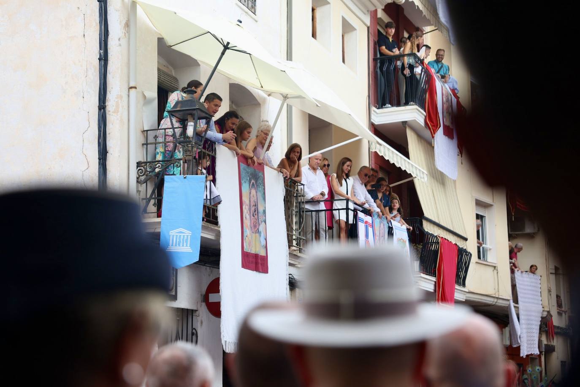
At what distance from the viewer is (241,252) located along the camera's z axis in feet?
40.5

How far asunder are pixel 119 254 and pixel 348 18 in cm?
1877

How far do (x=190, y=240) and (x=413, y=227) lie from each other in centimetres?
1059

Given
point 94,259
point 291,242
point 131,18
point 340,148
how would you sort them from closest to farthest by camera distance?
point 94,259 → point 131,18 → point 291,242 → point 340,148

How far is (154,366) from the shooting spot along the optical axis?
2.79 metres

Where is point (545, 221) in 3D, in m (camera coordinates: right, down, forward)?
(0.33, 0.04, 1.15)

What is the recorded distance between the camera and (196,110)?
36.1 ft

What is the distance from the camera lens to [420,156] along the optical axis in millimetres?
21484

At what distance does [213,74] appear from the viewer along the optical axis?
1385 cm

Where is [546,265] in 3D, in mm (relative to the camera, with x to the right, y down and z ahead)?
(9093, 2548, 31328)

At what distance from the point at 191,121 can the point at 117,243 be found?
9.50m

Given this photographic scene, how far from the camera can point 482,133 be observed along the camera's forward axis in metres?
1.09

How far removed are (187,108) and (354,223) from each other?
19.2ft

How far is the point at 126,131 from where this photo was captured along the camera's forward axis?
1159 cm

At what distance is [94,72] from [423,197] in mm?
10948

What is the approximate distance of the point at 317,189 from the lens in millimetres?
15648

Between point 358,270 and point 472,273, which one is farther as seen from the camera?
point 472,273

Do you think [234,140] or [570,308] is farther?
[234,140]

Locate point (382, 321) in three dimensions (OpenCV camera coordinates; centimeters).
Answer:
(14, 20, 138)

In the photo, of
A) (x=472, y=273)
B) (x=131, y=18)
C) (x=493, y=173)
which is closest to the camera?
(x=493, y=173)

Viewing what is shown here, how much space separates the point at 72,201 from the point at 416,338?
0.77 metres

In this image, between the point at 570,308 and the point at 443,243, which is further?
the point at 443,243

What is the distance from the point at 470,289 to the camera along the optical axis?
24.0 meters
